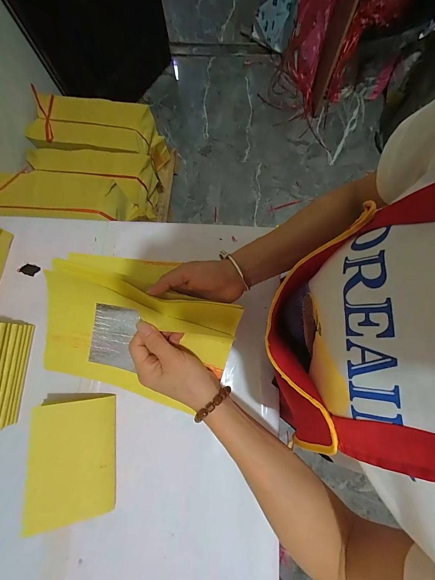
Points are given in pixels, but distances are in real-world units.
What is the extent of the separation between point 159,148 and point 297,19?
1070 millimetres

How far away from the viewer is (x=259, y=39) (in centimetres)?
179.6

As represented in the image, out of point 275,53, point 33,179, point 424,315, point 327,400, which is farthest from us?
point 275,53

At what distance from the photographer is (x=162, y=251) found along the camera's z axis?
1.608 feet

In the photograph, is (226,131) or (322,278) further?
(226,131)

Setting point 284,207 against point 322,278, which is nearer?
point 322,278

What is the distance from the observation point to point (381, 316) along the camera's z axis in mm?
175

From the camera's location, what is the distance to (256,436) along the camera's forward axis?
0.898 ft

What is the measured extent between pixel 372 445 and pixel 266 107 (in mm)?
2027

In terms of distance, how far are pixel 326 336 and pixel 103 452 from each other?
0.381 meters

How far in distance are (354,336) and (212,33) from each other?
242.7 cm

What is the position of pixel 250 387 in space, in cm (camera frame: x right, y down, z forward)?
(5.2, 15.5, 41.7)

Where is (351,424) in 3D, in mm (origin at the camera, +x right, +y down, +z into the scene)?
(89, 90, 175)

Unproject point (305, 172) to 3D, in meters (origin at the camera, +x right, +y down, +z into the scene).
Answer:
(0.515, -0.685, 1.539)

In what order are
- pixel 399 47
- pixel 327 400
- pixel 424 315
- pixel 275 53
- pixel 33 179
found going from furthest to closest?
pixel 275 53
pixel 399 47
pixel 33 179
pixel 327 400
pixel 424 315

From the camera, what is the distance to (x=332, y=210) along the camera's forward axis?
0.310 m

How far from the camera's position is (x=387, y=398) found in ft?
0.529

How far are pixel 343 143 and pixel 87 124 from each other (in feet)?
4.711

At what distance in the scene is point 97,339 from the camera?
336 mm

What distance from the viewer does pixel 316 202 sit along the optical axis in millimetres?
326

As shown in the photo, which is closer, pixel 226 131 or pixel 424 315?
pixel 424 315

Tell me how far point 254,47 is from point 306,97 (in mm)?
560

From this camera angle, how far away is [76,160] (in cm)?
106.9
